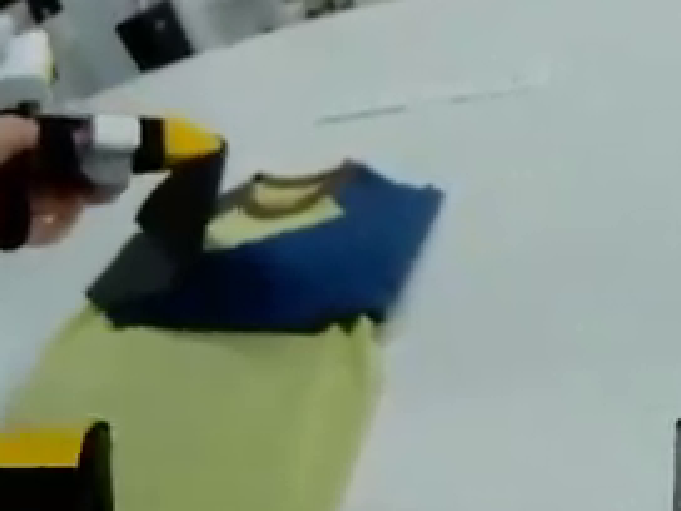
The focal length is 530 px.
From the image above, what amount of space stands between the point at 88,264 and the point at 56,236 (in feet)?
1.042

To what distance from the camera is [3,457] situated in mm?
92

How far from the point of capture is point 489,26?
2.438 ft

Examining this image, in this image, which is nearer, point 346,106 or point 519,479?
point 519,479

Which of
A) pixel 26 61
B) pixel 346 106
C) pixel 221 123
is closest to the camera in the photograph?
pixel 26 61

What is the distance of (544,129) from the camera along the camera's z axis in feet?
1.528

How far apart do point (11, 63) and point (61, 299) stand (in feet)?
1.188

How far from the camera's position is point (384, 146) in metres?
0.559

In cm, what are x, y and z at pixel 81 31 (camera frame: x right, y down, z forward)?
(-181.3, -146.3, 309.8)

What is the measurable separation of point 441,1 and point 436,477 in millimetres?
949

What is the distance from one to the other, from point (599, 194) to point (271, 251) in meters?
0.280

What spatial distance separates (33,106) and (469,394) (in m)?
0.312

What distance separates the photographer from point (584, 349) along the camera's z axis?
0.905ft

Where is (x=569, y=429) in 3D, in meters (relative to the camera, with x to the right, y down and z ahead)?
(0.114, 0.092, 0.244)

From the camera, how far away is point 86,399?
1.334 ft

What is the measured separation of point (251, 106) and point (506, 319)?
0.647 meters

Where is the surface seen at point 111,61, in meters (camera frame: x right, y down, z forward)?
(-1.571, -1.253, 3.176)

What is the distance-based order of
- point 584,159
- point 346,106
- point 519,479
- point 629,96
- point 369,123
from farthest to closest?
point 346,106
point 369,123
point 629,96
point 584,159
point 519,479

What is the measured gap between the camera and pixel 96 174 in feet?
1.008

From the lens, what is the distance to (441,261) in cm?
38.4

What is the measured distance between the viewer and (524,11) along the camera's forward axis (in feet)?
2.473

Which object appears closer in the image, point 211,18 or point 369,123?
point 369,123
